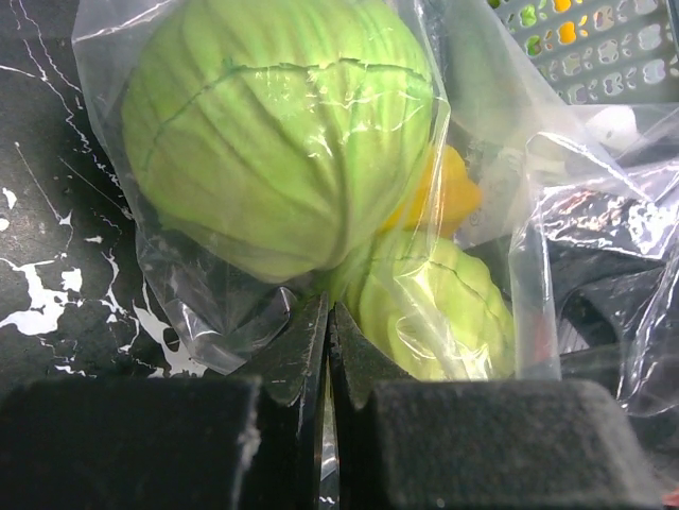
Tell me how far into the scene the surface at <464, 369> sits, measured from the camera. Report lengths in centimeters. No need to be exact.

13 centimeters

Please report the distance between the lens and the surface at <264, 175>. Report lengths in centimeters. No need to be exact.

11 centimeters

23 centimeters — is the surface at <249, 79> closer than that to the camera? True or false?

true

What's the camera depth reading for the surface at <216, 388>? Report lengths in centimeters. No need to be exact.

3 centimeters

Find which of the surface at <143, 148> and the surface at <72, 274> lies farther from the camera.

the surface at <72, 274>

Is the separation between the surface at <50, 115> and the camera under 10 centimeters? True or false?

false

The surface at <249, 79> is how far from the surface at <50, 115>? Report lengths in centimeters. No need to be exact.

8 centimeters

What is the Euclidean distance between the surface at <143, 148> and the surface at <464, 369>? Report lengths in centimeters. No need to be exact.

12 centimeters

